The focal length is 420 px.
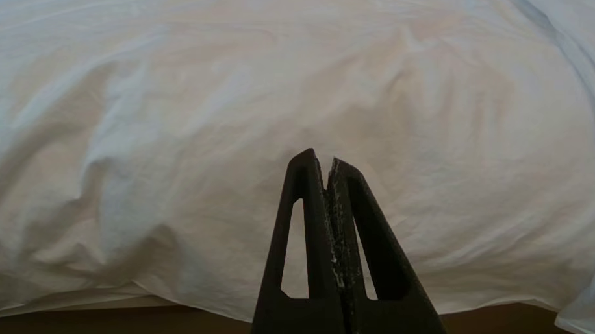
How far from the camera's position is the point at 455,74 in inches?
16.28

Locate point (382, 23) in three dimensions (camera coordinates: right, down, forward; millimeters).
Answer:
(94, -159, 478)

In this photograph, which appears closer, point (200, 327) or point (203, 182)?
point (203, 182)

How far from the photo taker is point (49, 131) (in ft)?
1.24

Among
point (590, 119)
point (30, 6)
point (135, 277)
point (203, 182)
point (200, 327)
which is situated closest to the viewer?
point (203, 182)

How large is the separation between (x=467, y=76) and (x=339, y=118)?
14.0cm

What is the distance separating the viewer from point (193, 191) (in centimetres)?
36.6

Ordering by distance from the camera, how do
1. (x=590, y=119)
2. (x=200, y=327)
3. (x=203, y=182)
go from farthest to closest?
1. (x=200, y=327)
2. (x=590, y=119)
3. (x=203, y=182)

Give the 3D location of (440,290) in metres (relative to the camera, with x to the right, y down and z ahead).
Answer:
(0.149, 0.129, 0.433)

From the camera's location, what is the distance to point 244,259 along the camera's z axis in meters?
0.39

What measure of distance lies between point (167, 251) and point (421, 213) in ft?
0.79

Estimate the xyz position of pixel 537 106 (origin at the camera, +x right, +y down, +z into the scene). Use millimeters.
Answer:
(229, -58, 404)

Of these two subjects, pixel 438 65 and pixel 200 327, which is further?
pixel 200 327

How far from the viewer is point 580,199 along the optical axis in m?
0.39

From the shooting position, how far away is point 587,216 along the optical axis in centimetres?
38.6

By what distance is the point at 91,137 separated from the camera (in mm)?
381

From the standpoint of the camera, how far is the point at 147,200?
36.8 cm

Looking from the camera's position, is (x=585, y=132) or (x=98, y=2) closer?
(x=585, y=132)

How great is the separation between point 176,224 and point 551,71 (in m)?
0.39

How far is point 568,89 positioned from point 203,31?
364mm

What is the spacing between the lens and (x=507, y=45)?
0.45m

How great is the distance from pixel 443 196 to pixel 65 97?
0.36m

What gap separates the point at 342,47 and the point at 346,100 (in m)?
0.07
